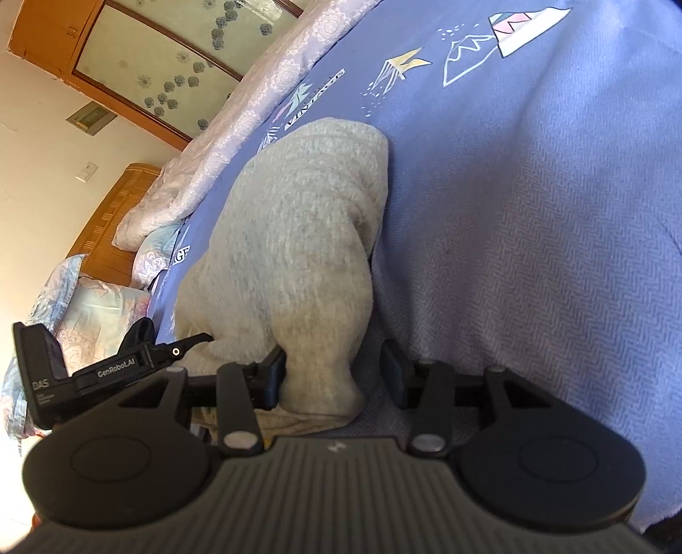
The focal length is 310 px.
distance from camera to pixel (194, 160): 132.0 centimeters
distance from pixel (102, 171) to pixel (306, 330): 218.9 centimeters
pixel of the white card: Not in the image
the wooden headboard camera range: 141.0 centimeters
